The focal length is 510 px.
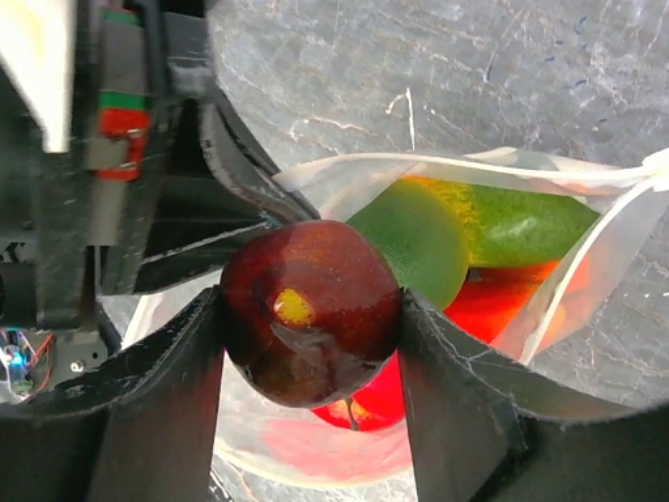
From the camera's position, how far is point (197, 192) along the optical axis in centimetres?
15.5

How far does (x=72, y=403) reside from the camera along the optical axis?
0.068 meters

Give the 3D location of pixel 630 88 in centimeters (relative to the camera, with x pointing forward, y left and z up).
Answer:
(35.4, -20.5, 11.3)

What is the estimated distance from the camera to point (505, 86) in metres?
0.377

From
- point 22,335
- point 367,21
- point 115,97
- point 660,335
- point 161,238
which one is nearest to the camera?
point 115,97

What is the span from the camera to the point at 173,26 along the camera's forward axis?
0.105 m

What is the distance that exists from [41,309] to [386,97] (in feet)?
1.061

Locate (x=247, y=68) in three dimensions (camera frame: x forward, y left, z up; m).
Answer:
(0.440, 0.076, 0.160)

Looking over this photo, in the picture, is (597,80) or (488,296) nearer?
(488,296)

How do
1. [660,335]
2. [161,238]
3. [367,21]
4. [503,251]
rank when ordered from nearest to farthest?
[161,238] < [503,251] < [660,335] < [367,21]

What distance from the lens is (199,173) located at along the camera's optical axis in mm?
142

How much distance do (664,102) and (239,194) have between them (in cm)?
33.5

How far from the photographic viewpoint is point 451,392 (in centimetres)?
9.4

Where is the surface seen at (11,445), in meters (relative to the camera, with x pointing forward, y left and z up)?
(0.046, 0.030, -0.018)

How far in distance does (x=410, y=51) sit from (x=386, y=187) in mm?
219

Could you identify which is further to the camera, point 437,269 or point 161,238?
point 437,269

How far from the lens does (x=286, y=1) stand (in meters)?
0.432

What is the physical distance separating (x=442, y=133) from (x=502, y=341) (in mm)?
187

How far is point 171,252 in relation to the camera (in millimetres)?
168

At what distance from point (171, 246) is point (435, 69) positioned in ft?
0.975

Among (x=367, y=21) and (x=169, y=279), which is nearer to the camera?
(x=169, y=279)

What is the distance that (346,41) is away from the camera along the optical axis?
415 millimetres

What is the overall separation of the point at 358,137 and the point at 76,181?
1.062 feet
